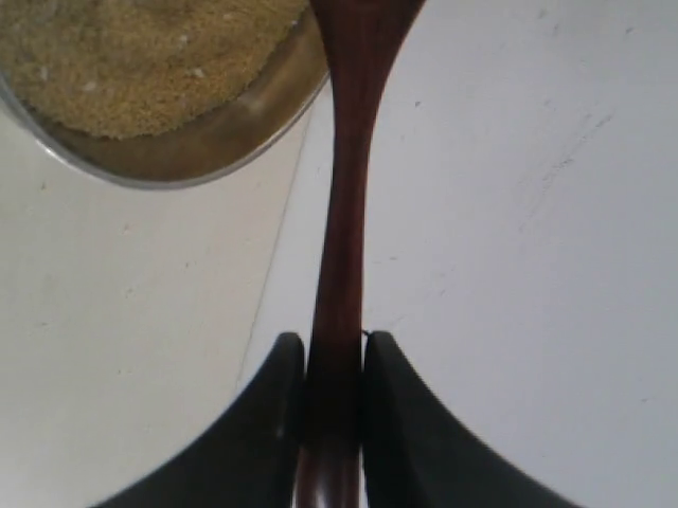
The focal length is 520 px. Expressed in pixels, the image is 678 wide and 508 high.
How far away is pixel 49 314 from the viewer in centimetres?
24.5

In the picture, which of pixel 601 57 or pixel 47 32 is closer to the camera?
pixel 47 32

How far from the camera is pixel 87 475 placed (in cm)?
34.8

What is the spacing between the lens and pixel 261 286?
1.326 ft

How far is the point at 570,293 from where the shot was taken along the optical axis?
0.888 ft

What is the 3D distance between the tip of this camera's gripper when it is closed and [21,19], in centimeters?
11.1

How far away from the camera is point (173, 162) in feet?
0.582

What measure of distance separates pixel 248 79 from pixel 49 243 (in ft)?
0.364

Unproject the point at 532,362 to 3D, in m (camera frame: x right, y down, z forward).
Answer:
(0.110, 0.073, 0.295)

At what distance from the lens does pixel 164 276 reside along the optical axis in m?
0.300

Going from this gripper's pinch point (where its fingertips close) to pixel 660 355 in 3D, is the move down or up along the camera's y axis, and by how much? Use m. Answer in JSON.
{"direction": "down", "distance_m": 0.027}

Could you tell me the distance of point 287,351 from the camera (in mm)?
104

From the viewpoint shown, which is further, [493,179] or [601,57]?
[493,179]

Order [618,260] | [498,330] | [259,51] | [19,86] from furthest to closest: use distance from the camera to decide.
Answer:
[498,330] > [618,260] > [259,51] > [19,86]

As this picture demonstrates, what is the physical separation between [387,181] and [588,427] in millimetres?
175

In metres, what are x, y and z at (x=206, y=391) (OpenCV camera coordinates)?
(-0.105, 0.129, 0.424)

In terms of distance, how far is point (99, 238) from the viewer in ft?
0.803

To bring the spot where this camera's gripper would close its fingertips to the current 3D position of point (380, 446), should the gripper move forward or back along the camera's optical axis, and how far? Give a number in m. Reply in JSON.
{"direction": "back", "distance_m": 0.033}

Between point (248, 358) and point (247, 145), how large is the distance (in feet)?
0.978

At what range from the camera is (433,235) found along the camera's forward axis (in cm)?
30.9

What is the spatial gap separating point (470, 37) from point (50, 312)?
24.1cm

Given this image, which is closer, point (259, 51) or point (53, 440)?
point (259, 51)

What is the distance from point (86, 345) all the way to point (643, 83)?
0.295 metres

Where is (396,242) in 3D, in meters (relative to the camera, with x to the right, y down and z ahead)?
(0.038, 0.007, 0.326)

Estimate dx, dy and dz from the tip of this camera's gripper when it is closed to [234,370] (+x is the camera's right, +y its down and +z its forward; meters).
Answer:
(-0.086, 0.087, 0.328)

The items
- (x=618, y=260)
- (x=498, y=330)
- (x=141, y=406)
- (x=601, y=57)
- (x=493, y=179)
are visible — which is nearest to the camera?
(x=601, y=57)

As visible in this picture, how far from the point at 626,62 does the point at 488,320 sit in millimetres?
151
